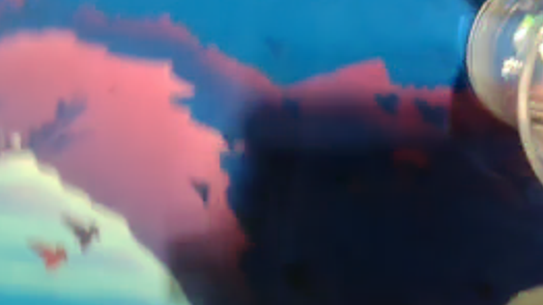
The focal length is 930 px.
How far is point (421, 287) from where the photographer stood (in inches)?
17.07

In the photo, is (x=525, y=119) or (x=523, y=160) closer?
(x=525, y=119)

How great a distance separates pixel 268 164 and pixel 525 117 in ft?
0.485

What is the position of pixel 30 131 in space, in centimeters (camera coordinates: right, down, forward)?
(-11.0, -0.9, 42.0)

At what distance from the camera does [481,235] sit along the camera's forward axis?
0.428 meters

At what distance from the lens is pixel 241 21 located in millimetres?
409

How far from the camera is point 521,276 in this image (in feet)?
1.419

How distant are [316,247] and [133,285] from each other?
86mm

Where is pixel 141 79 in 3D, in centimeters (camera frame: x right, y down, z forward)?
(-5.8, -3.2, 41.5)

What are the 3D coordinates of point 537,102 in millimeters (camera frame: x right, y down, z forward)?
(114, -22, 410)

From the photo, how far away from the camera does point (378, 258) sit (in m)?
0.431

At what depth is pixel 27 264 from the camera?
43.2cm

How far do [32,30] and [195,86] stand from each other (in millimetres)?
77

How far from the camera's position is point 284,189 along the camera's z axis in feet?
1.393

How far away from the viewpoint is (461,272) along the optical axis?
43.2cm

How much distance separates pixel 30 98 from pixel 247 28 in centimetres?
10.3

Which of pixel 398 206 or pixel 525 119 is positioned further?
pixel 398 206

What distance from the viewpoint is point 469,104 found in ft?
1.365

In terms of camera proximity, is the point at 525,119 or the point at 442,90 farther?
the point at 442,90

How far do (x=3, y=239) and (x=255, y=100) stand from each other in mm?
134

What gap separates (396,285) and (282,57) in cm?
11.7
